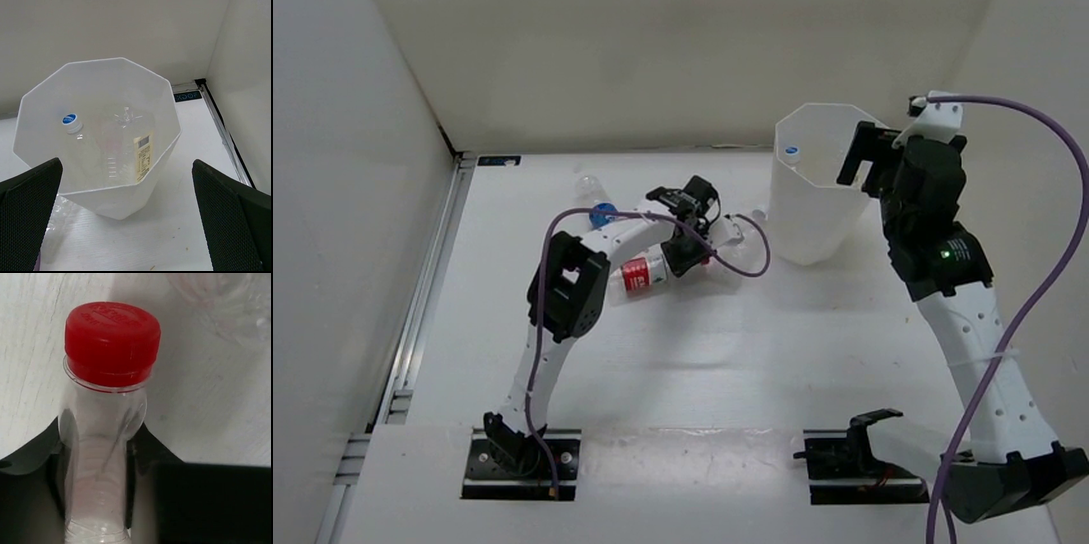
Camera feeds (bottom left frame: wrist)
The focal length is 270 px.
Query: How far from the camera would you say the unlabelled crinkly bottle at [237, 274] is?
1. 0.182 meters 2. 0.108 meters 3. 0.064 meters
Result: 2.
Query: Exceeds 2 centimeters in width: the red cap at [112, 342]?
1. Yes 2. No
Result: 1.
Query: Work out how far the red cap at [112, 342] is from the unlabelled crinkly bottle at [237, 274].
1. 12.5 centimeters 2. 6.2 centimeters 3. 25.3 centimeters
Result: 2.
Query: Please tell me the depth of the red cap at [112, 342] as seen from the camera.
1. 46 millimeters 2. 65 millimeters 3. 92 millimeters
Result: 3.
